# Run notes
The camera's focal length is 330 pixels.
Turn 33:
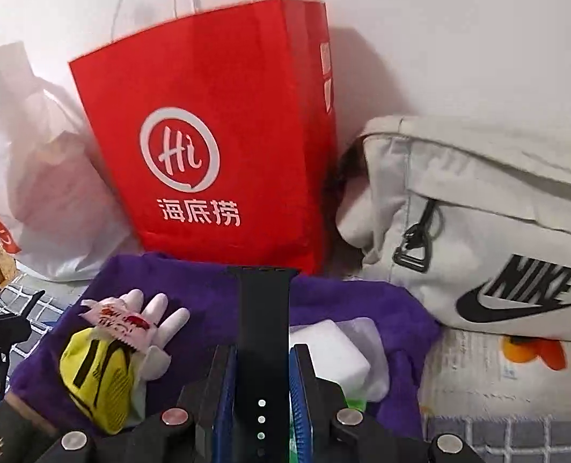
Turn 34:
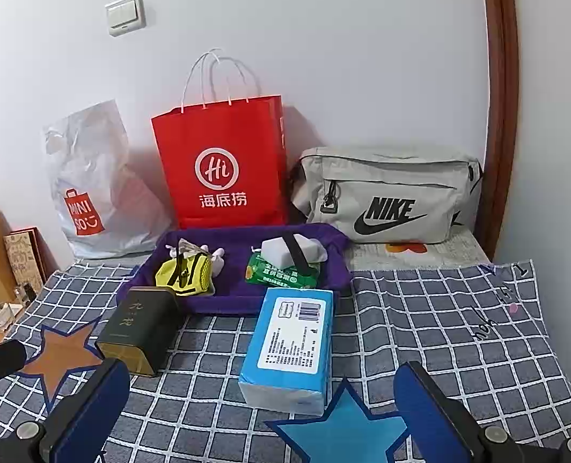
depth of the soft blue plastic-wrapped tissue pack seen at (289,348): 34.9 centimetres.
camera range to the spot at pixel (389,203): 59.3 centimetres.
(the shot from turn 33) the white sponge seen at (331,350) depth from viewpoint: 20.8 centimetres.
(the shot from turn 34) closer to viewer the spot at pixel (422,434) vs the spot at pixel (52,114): The spot at pixel (422,434).
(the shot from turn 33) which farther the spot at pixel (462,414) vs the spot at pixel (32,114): The spot at pixel (32,114).
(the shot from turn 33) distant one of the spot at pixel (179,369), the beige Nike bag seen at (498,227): The spot at pixel (179,369).
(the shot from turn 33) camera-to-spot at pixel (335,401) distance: 8.3 centimetres.
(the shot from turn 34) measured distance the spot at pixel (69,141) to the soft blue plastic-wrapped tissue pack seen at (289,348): 52.6 centimetres.
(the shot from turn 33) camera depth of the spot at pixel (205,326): 30.8 centimetres.
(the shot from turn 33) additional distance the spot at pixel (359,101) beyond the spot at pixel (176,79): 9.3 centimetres.
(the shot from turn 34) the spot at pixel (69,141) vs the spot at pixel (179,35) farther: The spot at pixel (179,35).
